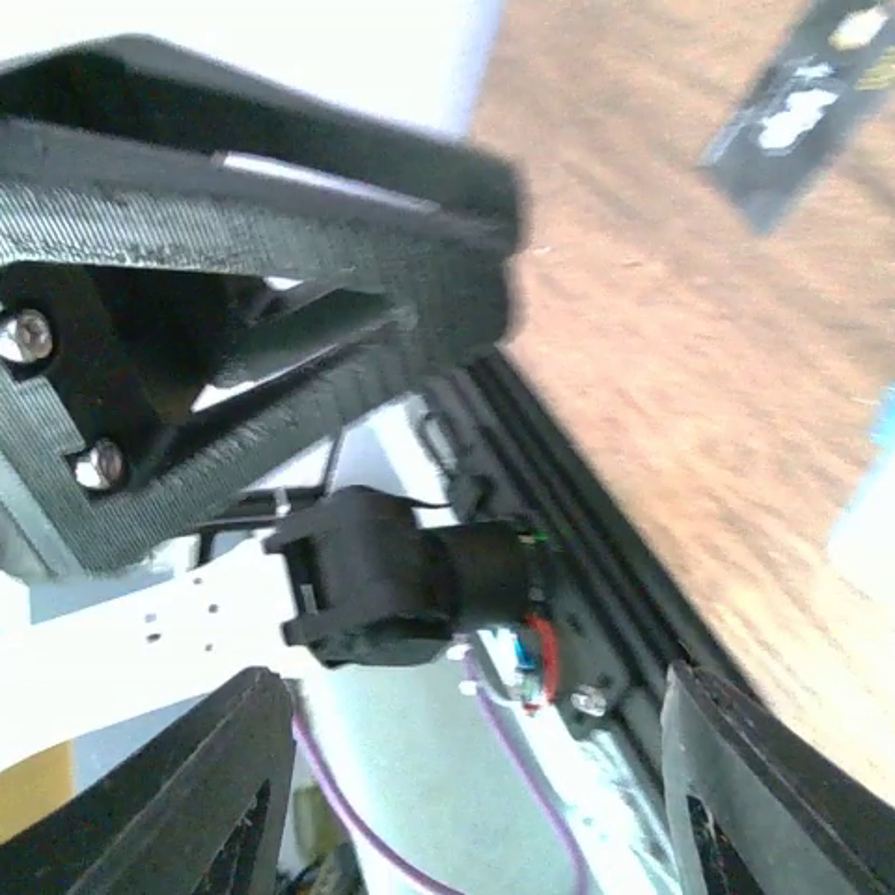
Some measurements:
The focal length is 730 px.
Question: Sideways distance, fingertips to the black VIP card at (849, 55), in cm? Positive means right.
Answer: 13.4

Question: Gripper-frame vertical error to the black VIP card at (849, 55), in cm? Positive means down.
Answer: -9.0

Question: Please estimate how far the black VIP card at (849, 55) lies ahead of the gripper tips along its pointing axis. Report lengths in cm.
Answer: 22.7

